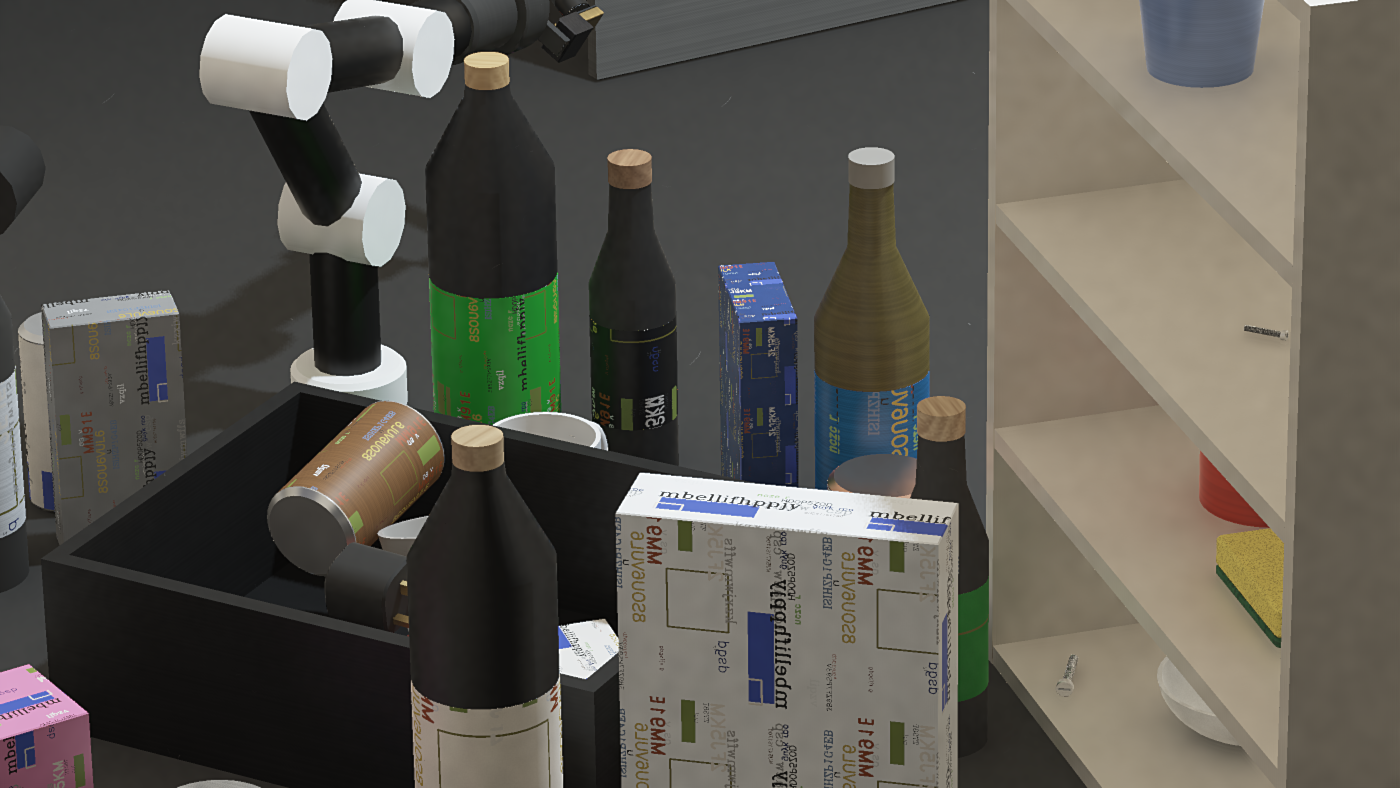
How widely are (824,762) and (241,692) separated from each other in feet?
1.457

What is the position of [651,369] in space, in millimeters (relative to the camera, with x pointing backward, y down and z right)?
(-4002, -17, -33)

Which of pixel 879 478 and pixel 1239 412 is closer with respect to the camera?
pixel 1239 412

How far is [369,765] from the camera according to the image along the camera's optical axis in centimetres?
360.2

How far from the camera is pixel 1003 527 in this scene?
12.274ft

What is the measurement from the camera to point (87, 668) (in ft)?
12.091

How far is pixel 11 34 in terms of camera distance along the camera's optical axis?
15.860 ft

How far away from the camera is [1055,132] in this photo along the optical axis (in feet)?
11.931

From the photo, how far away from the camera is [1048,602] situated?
3.774m

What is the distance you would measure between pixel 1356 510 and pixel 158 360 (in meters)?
0.990

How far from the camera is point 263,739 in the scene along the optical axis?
11.930 feet

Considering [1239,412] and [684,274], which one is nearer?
[1239,412]

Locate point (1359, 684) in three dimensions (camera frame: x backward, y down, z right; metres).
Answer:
(-3.269, 0.163, 0.370)

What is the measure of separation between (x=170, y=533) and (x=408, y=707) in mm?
285

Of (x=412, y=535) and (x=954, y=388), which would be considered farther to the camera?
(x=954, y=388)

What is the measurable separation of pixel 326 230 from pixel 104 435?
0.256 m

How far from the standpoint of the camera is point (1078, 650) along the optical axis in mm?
3767
